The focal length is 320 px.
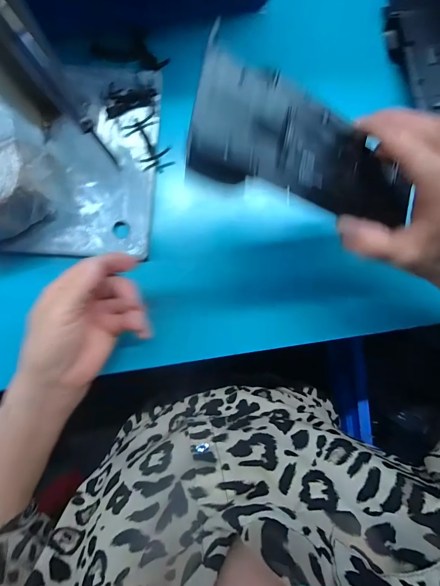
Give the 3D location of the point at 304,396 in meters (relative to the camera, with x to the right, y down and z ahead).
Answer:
(0.122, 0.150, 0.463)

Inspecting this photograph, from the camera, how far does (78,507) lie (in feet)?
0.96

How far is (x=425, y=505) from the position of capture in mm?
222

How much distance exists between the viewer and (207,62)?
0.17m

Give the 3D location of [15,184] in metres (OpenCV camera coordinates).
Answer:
(-0.175, -0.093, 0.271)

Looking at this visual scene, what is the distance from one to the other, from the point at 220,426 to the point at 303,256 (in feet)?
0.66

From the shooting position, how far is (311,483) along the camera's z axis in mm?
242

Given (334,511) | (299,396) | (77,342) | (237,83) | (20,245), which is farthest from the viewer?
(299,396)

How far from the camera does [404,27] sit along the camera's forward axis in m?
0.34

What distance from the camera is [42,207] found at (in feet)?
0.99

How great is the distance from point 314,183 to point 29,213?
10.00 inches

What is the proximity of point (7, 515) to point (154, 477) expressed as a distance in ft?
0.45

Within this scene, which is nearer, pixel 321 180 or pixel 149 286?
pixel 321 180

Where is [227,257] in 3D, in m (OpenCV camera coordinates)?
(0.009, -0.041, 0.369)

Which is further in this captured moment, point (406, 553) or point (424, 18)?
point (424, 18)

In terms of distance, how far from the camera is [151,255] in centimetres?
35.0

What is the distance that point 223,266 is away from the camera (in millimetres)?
370

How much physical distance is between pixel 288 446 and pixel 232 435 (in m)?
0.06

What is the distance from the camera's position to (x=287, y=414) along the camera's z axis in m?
0.34

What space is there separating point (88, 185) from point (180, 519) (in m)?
0.31

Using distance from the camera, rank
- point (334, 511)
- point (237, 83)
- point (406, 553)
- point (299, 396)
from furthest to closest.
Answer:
point (299, 396)
point (334, 511)
point (406, 553)
point (237, 83)

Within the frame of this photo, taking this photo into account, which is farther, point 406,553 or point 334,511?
point 334,511

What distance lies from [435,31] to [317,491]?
46.4 cm
